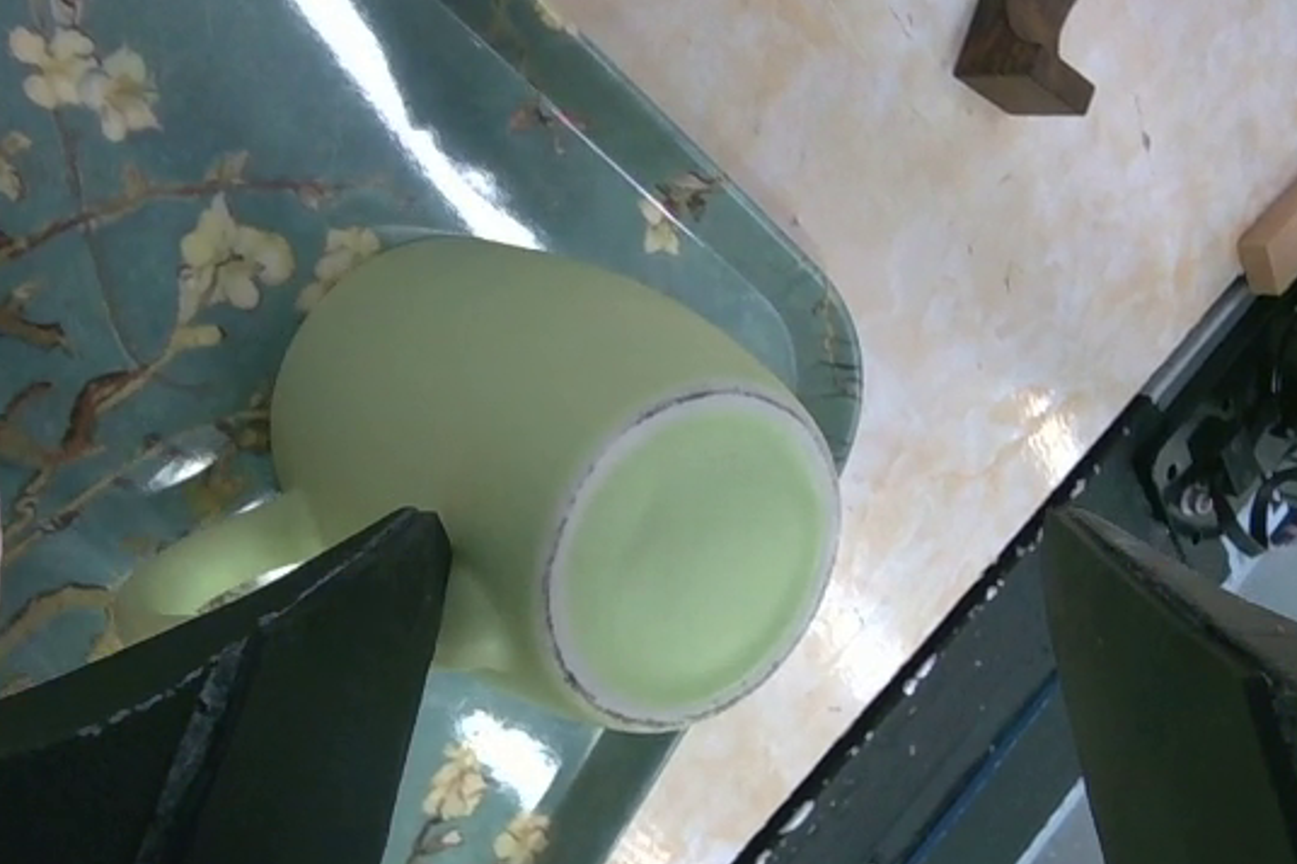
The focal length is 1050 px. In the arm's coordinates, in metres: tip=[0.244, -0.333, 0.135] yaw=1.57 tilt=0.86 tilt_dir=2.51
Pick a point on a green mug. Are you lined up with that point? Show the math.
Green mug: at (514, 395)
Going straight down, the gripper lands at: (702, 519)
Error right in the picture ≈ -0.021 m
Error up in the picture ≈ 0.018 m
Picture right, in the arm's axes = (cos(yaw), sin(yaw)) = (cos(1.57), sin(1.57)) = (0.001, 1.000)
Picture up, in the arm's axes = (-sin(yaw), cos(yaw)) = (-1.000, 0.001)
Move = error right × picture right + error up × picture up = -0.021 × (0.001, 1.000) + 0.018 × (-1.000, 0.001) = (-0.018, -0.021) m
Goal = tip + move = (0.244, -0.333) + (-0.018, -0.021) = (0.226, -0.354) m
Distance to move = √((-0.018)² + (-0.021)²) = 0.028 m
Lined up (within 0.02 m)? 0.028 ≥ 0.02, so no
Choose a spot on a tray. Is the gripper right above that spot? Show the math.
Tray: at (114, 73)
Going straight down, the gripper lands at: (702, 519)
Error right in the picture ≈ -0.063 m
Error up in the picture ≈ 0.069 m
Picture right, in the arm's axes = (cos(yaw), sin(yaw)) = (cos(1.57), sin(1.57)) = (0.001, 1.000)
Picture up, in the arm's axes = (-sin(yaw), cos(yaw)) = (-1.000, 0.001)
Move = error right × picture right + error up × picture up = -0.063 × (0.001, 1.000) + 0.069 × (-1.000, 0.001) = (-0.069, -0.063) m
Goal = tip + move = (0.244, -0.333) + (-0.069, -0.063) = (0.175, -0.396) m
Distance to move = √((-0.069)² + (-0.063)²) = 0.093 m
Lined up (within 0.02 m)? 0.093 ≥ 0.02, so no
